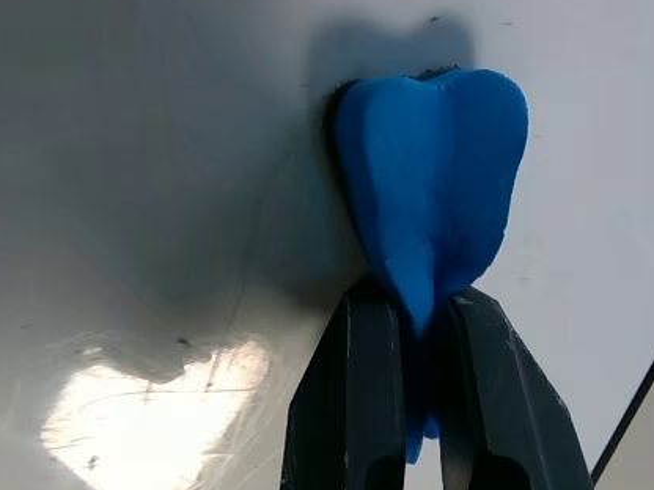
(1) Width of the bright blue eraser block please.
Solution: About 0.029 m, judging by the image.
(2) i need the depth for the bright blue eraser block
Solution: Roughly 0.108 m.
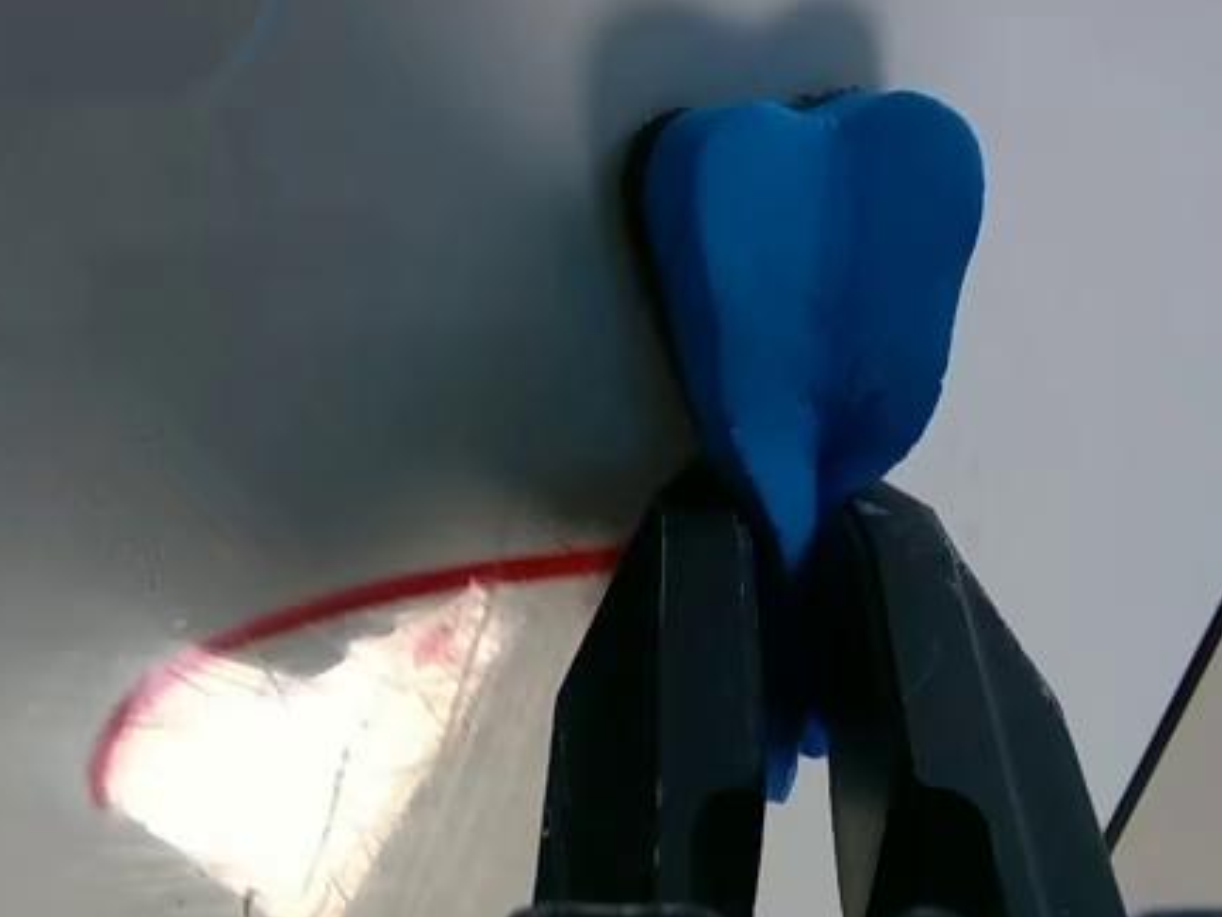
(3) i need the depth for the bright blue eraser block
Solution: Roughly 0.111 m.
